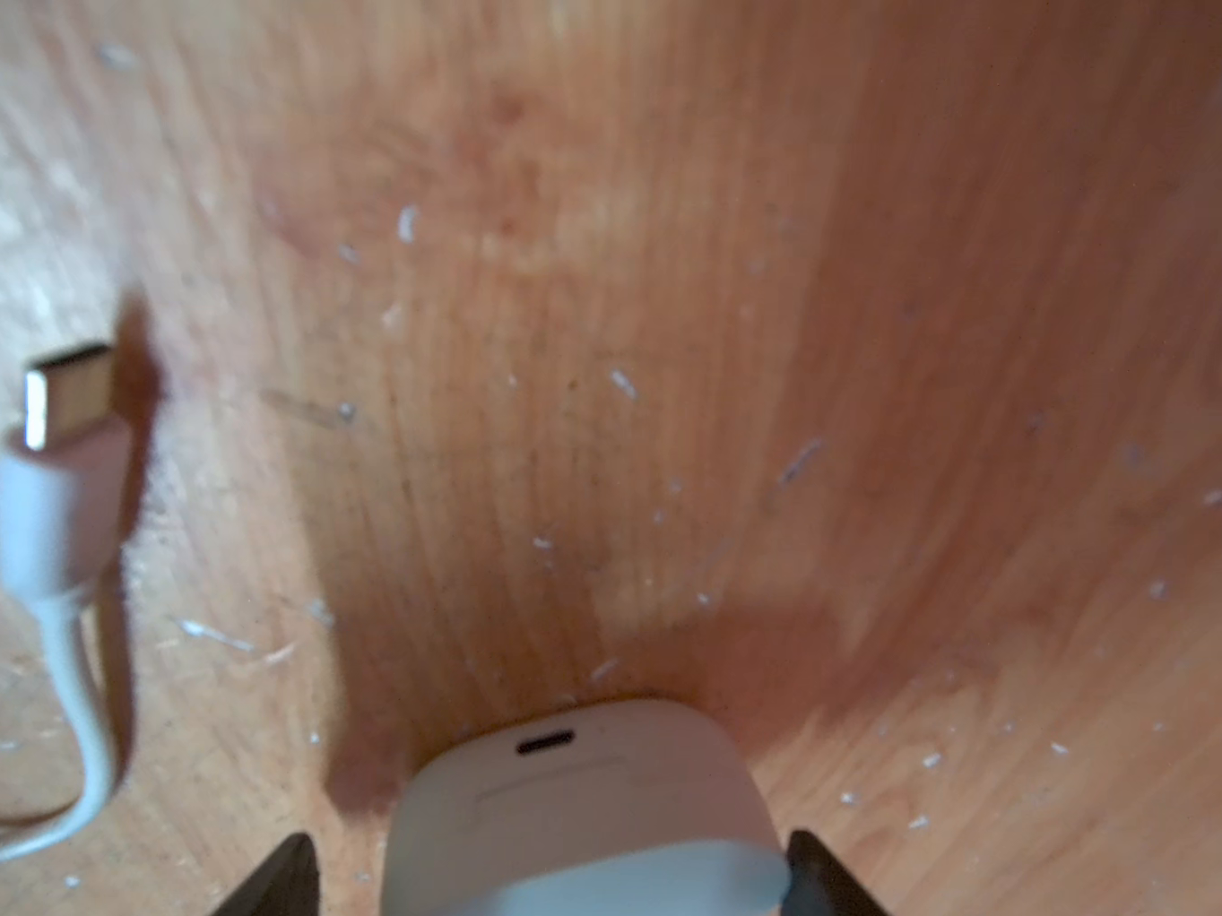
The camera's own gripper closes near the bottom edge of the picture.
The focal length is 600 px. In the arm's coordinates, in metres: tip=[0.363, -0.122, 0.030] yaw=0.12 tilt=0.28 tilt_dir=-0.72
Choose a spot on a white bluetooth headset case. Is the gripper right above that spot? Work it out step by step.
White bluetooth headset case: at (567, 839)
Spot straight below the gripper: (545, 861)
Offset right in the image ≈ 0.002 m
Offset up in the image ≈ 0.022 m
Image right, in the arm's axes = (cos(yaw), sin(yaw)) = (cos(0.12), sin(0.12)) = (0.993, 0.120)
Image up, in the arm's axes = (-sin(yaw), cos(yaw)) = (-0.120, 0.993)
Move = offset right × image right + offset up × image up = 0.002 × (0.993, 0.120) + 0.022 × (-0.120, 0.993) = (-0.001, 0.022) m
Target = tip + move = (0.363, -0.122) + (-0.001, 0.022) = (0.362, -0.100) m
Length of the move = √((-0.001)² + 0.022²) = 0.022 m
Lined up (within 0.02 m)? 0.022 ≥ 0.02, so no
